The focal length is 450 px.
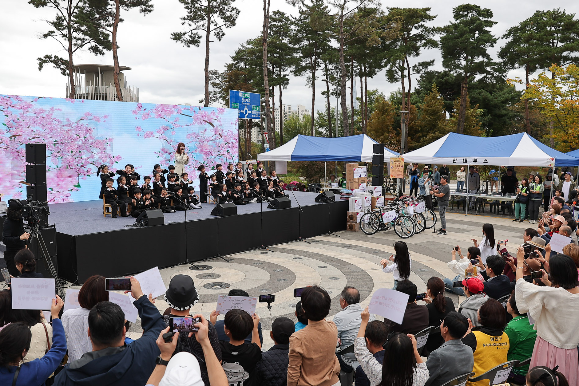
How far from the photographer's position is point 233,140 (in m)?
20.7

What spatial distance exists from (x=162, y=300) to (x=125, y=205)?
4.70m

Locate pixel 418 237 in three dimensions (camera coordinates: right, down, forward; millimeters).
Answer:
(3778, 1317, 13557)

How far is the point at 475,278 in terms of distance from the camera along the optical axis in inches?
192

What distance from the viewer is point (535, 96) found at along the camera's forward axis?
94.7ft

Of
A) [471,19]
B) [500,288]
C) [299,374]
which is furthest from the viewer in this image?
[471,19]

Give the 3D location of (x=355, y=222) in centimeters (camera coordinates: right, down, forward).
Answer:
(206, 95, 1442)

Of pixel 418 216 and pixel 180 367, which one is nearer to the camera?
pixel 180 367

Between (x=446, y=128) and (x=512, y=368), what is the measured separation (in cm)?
3542

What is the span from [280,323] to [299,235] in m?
9.82

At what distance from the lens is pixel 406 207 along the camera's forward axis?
43.7 feet

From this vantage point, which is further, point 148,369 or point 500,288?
point 500,288

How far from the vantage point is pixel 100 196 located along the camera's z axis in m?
14.5

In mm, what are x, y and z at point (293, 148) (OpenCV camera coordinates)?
(176, -2199, 22493)

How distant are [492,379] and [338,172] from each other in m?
36.7

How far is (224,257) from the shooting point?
10996 mm

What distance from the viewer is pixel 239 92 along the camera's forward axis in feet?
78.7

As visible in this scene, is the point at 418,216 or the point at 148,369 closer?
the point at 148,369

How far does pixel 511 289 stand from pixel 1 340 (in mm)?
4853

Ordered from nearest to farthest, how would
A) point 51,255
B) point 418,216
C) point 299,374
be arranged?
point 299,374, point 51,255, point 418,216

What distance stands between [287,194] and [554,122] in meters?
22.8

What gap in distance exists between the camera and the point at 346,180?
2404 centimetres

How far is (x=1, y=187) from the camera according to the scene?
1300 centimetres
